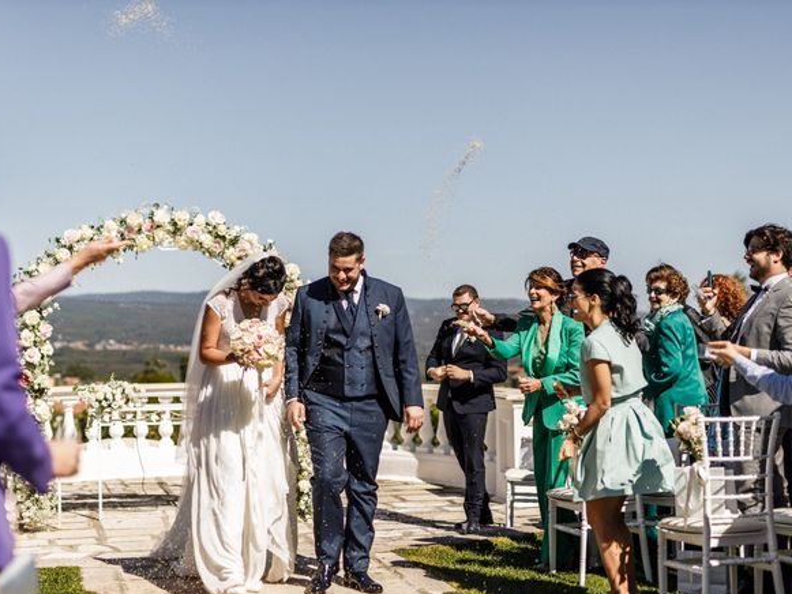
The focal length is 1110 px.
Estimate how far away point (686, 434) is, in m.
5.770
